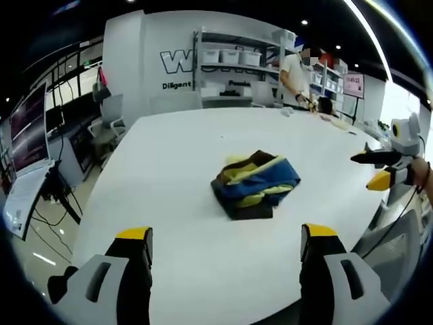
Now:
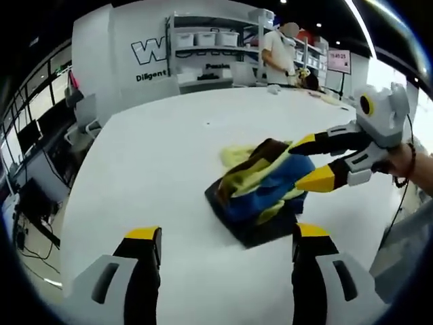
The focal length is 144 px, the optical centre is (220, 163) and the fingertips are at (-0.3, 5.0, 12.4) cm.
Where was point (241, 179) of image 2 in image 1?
[235, 173]
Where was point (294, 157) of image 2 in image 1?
[277, 166]
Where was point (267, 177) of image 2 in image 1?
[253, 175]
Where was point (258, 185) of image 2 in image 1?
[245, 179]
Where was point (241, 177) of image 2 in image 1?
[235, 172]
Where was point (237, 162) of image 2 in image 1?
[233, 162]
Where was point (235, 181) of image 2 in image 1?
[231, 175]
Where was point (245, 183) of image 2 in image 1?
[237, 176]
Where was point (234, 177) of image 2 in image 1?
[231, 172]
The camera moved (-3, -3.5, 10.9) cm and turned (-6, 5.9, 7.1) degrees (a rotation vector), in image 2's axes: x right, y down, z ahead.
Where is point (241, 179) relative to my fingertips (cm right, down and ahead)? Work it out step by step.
In image 1: (235, 173)
Lens distortion: small
Without the rotation = (235, 173) rotated by (6, -5.9, -7.1) degrees = (220, 157)
Shift in y = 157 - 179 = -22 px
Pixels from centre = 157 - 163 = -6 px
Depth = (focal length × move down - pixels from centre × move ahead) / shift = (144 × (-3.5) - (-6) × 10.9) / (-22) = (-504 - (-65.4)) / (-22) = -438.6 / (-22) = 19.9 cm
Right of the camera = (x - centre x) × depth / focal length = (241 - 220) × 19.9 / 144 = 2.9 cm
Down from the camera = (y - centre y) × depth / focal length = (179 - 163) × 19.9 / 144 = 2.2 cm
From the fingertips = (right, down, depth) - fingertips = (2.9, 2.2, 19.9) - (-0.3, 5.0, 12.4) = (3.2, -2.8, 7.5) cm
Would the fingertips close on that exact spot? no
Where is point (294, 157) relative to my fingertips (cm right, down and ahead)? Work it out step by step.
In image 1: (277, 166)
Lens distortion: too large to triangulate
Depth ≈ 23.8 cm
Right of the camera ≈ 13.4 cm
Down from the camera ≈ -1.1 cm
From the fingertips = (right, down, depth) - fingertips = (13.4, -1.1, 23.8) - (-0.3, 5.0, 12.4) = (13.7, -6.1, 11.4) cm
Would the fingertips close on that exact spot? no
